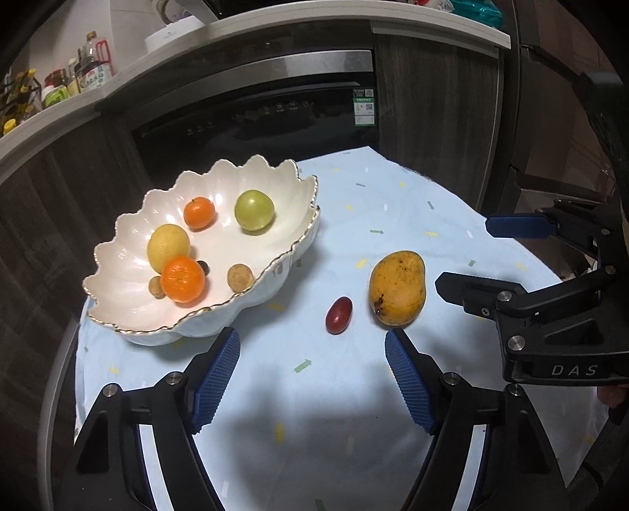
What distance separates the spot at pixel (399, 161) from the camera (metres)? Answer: about 0.502 m
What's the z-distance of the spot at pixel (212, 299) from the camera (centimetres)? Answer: about 22.1 cm
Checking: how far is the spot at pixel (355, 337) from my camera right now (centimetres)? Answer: about 18.6 cm
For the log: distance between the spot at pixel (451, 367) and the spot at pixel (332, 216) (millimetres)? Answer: about 219 mm
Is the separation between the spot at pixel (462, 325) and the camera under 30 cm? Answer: yes
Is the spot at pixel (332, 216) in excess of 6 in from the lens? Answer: yes
